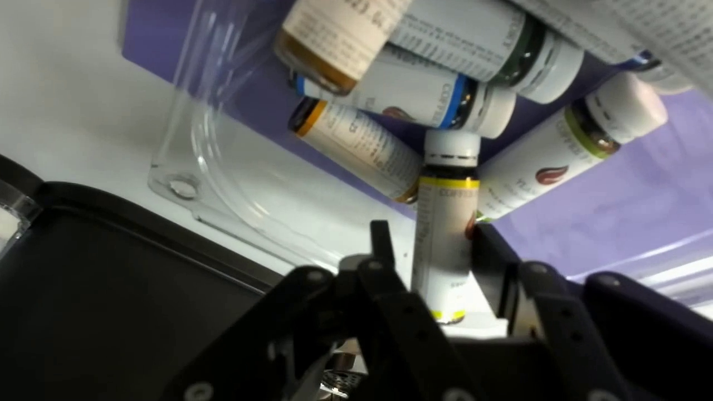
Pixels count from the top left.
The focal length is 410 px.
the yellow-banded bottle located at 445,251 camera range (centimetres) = 16.3
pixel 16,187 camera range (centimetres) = 26.8
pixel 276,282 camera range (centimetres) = 31.5
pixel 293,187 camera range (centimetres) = 23.1
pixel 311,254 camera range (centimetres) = 28.6
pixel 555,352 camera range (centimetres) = 8.3
